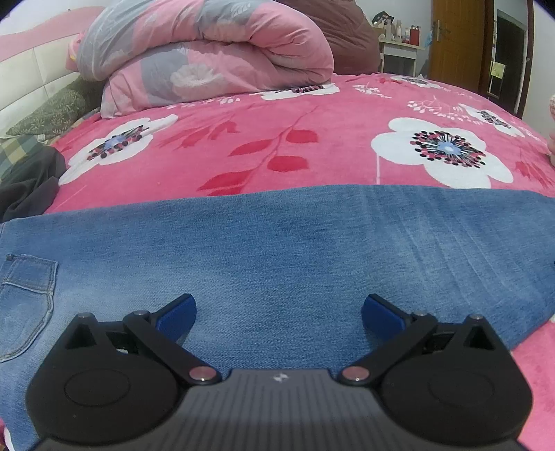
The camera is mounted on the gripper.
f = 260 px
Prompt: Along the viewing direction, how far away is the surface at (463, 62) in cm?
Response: 143.6

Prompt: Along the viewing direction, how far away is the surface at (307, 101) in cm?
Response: 48.3

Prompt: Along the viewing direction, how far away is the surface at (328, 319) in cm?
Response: 13.9

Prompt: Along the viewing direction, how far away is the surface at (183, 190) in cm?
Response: 26.1

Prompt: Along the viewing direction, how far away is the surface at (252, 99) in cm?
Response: 51.3

